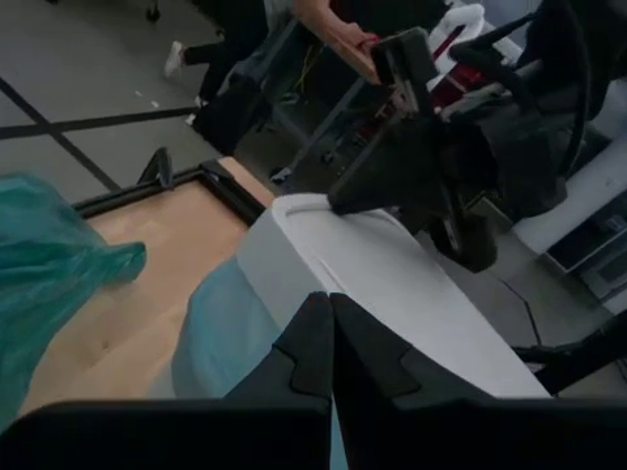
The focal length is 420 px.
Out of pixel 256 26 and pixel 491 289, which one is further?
pixel 491 289

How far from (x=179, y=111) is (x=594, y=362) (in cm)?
275.6

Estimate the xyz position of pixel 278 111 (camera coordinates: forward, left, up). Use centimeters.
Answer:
(295.2, 24.6, 86.1)

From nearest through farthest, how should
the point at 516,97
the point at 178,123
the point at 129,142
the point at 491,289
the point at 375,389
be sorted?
the point at 375,389 → the point at 516,97 → the point at 129,142 → the point at 178,123 → the point at 491,289

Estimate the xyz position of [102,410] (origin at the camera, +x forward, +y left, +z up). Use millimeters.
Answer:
(34, 18, -15)

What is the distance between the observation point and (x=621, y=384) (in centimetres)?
469.3

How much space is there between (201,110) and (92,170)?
1021 mm

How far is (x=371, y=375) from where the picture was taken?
0.067 metres

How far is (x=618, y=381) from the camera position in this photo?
4699 mm

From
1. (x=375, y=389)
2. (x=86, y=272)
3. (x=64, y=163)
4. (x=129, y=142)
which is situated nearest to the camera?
(x=375, y=389)

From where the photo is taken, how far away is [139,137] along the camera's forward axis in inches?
91.01

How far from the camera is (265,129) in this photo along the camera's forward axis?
3.465 m

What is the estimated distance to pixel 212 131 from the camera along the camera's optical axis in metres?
2.763

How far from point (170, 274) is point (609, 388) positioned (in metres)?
5.164

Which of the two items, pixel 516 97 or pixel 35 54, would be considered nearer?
pixel 516 97

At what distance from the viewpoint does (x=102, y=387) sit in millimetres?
423

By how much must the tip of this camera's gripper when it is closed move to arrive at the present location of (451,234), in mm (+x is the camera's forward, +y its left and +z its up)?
(207, -96, 20)

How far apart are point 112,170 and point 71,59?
979mm

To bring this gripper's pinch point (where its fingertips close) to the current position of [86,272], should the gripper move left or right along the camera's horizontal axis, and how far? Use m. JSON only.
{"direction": "left", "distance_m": 0.243}

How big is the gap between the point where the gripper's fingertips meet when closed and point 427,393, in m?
0.052

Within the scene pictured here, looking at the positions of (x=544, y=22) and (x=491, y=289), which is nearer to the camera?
(x=544, y=22)

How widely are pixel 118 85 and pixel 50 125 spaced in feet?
2.476

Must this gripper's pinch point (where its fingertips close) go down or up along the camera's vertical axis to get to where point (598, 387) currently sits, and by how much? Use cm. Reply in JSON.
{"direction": "down", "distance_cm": 146.6}

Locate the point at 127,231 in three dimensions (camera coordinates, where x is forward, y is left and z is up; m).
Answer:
(0.605, 0.273, 0.005)

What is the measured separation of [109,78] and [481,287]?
3.597 metres

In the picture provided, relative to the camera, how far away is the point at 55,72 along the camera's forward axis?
2.249 metres

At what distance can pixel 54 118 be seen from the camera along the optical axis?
198.7cm
